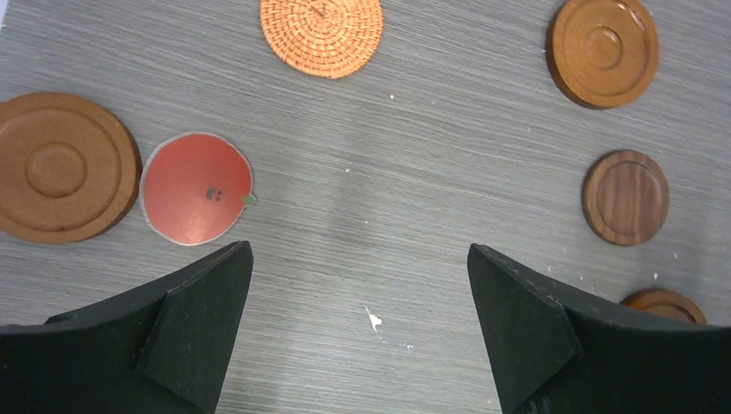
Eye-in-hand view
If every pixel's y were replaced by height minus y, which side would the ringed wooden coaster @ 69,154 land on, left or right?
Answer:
left
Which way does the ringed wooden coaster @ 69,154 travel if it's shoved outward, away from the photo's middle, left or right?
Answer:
left
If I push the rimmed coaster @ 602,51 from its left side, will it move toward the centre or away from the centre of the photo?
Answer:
away from the centre
